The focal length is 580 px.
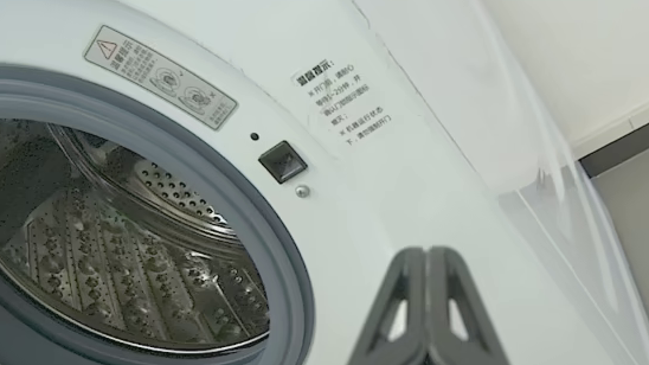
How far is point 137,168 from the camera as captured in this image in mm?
886

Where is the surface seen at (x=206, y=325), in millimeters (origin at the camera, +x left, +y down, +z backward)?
(154, 188, -783)

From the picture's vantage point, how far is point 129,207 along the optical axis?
35.42 inches

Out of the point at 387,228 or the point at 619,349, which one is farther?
the point at 619,349

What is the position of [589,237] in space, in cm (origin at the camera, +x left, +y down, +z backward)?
(-26.6, 5.4, -55.3)

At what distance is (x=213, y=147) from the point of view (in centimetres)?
36.6

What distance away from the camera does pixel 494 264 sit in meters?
0.346

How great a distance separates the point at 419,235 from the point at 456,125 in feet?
0.225

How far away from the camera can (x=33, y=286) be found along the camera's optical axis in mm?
610

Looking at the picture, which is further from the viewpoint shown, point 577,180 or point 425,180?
point 577,180

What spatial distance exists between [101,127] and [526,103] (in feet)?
1.495

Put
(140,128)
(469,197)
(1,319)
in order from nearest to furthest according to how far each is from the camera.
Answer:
(469,197) < (140,128) < (1,319)

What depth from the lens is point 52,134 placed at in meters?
0.833

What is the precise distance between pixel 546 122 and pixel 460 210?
0.494 meters

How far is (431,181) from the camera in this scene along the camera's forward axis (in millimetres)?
324

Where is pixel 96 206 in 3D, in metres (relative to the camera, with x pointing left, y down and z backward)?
(0.311, 0.035, -0.858)

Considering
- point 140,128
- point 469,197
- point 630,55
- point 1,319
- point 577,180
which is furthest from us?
point 630,55

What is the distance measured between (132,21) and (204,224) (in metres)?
0.610

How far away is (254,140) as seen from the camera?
1.166ft

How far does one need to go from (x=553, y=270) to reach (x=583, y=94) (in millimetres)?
606

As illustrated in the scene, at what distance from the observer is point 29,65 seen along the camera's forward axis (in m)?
0.360

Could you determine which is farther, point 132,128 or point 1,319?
point 1,319

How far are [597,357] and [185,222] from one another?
676mm
